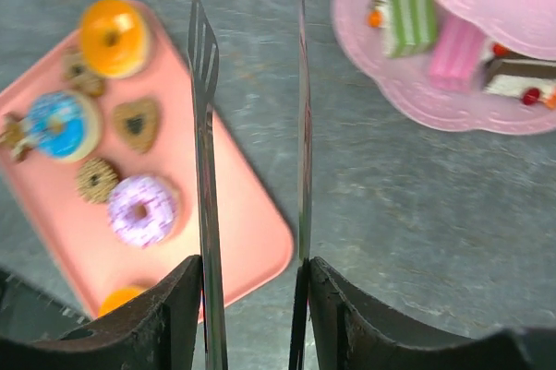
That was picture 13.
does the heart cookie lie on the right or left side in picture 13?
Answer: Left
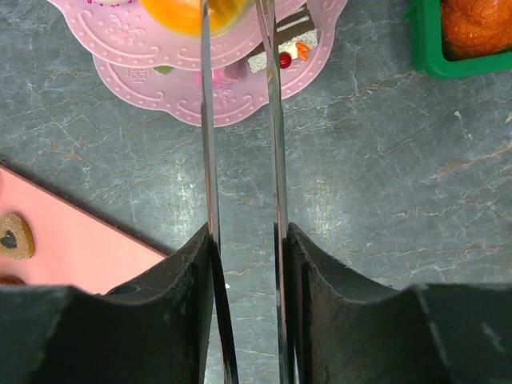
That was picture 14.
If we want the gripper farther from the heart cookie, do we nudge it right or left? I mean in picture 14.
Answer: Right
